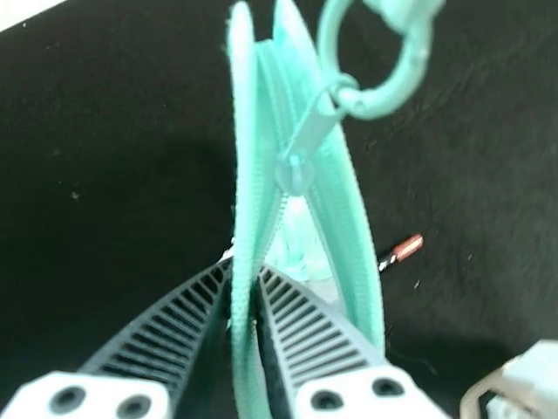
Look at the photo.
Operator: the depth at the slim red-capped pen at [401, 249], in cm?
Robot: 31.7
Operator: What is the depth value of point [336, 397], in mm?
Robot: 74
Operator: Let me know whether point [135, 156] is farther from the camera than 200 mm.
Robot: yes
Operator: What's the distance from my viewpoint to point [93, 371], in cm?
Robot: 8.1
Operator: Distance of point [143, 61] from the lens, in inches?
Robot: 14.0
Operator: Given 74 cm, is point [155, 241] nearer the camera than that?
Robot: yes
